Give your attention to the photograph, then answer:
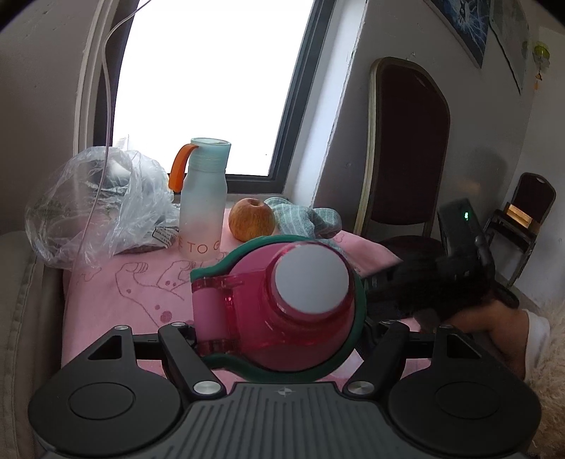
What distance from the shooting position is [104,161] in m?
0.251

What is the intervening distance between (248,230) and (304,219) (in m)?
0.093

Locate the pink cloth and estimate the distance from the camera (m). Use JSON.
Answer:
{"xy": [117, 303], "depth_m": 0.247}

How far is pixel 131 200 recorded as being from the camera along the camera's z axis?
28.1 centimetres

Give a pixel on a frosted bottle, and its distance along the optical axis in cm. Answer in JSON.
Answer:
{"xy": [203, 197], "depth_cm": 31.9}

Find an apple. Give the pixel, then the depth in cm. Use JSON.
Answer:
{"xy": [251, 219], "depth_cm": 41.9}

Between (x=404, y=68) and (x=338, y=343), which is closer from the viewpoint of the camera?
(x=338, y=343)

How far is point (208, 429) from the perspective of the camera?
44 mm

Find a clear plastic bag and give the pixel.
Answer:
(102,197)

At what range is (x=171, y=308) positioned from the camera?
26.7 centimetres

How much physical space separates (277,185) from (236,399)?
65.2 cm

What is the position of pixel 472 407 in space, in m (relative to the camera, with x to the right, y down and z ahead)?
(0.046, 0.039, 0.043)

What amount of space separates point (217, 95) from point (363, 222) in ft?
1.449

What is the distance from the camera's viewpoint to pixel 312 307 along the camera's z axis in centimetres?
9.1

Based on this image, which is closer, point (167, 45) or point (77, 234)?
point (77, 234)

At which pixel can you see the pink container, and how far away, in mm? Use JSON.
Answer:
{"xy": [282, 311], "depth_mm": 92}

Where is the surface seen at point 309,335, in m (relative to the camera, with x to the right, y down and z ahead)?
(0.009, 0.033, 0.095)

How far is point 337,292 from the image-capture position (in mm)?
94

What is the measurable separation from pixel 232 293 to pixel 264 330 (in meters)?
0.020

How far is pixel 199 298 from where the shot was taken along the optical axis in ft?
0.334

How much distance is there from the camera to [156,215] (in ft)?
1.045

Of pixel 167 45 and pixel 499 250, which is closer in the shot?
pixel 167 45
